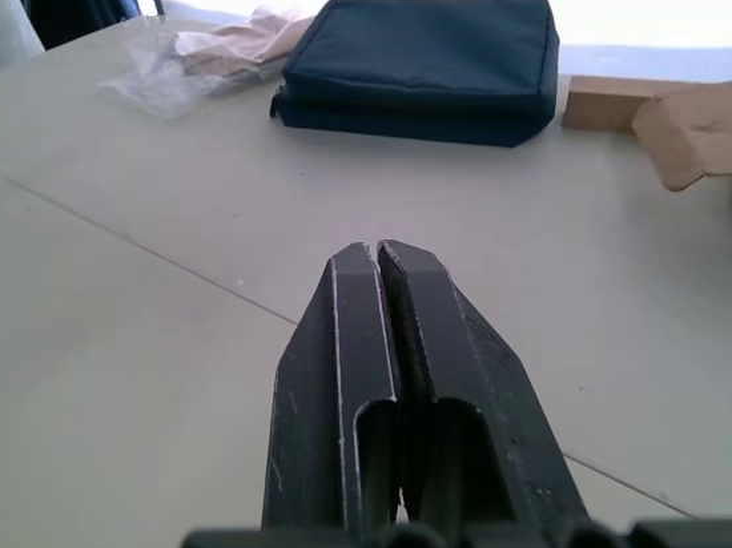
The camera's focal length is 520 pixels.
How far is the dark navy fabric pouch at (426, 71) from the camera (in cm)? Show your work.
Real size ≈ 23.1 cm
Opposite edges: (284, 71), (558, 71)
Size in the image = 558 - 284 = 274 px
Distance from the camera = focal length * real size / size in the image = 520 * 23.1 / 274 = 43.8 cm
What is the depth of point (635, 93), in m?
0.411
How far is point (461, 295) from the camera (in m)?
0.075
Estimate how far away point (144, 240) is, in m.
0.373
